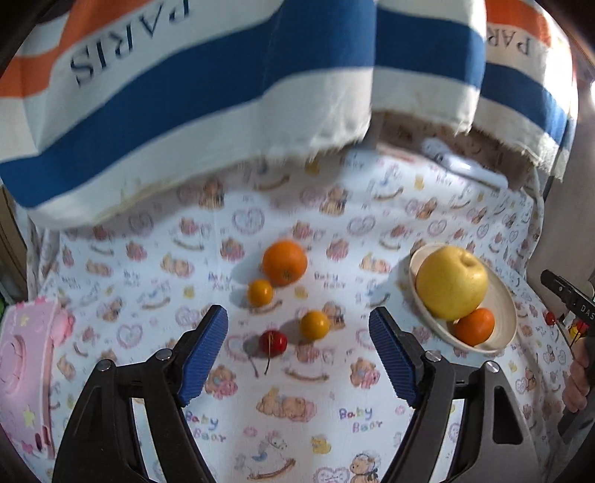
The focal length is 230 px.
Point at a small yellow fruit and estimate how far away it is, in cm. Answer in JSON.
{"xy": [314, 324], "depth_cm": 20.3}
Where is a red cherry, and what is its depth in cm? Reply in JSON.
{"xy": [273, 343], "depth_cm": 19.1}
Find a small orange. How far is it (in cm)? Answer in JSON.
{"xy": [475, 326], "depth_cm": 17.9}
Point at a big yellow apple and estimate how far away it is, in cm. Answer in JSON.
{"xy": [451, 282], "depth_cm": 18.9}
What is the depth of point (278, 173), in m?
0.22
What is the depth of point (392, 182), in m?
0.24
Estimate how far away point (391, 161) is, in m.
0.23
